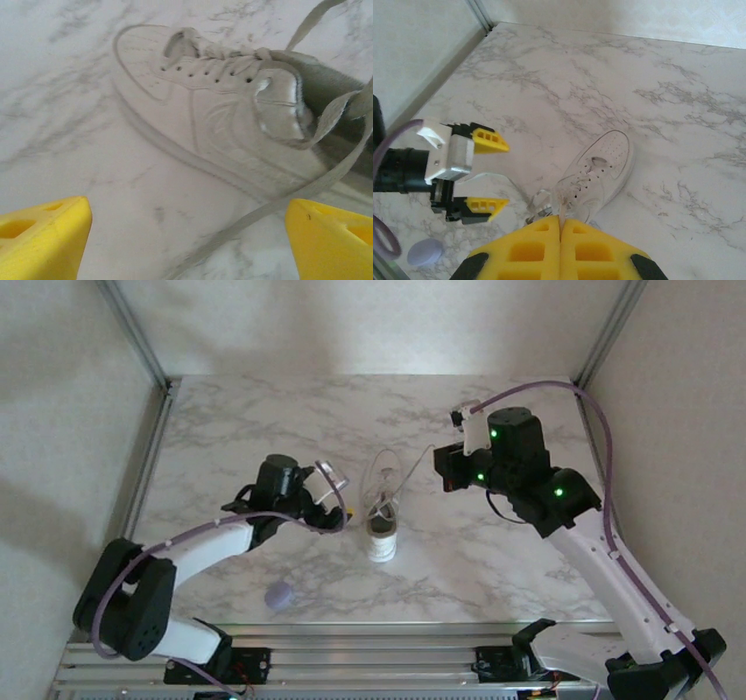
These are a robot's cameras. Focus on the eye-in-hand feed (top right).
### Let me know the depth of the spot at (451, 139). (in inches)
9.8 inches

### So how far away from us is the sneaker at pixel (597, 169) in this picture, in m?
0.349 metres

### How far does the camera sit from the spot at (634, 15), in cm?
53.1 centimetres

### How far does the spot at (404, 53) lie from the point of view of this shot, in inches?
25.9 inches

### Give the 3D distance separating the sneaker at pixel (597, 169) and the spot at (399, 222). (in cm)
44.4 centimetres

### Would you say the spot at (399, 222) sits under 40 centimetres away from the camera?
no

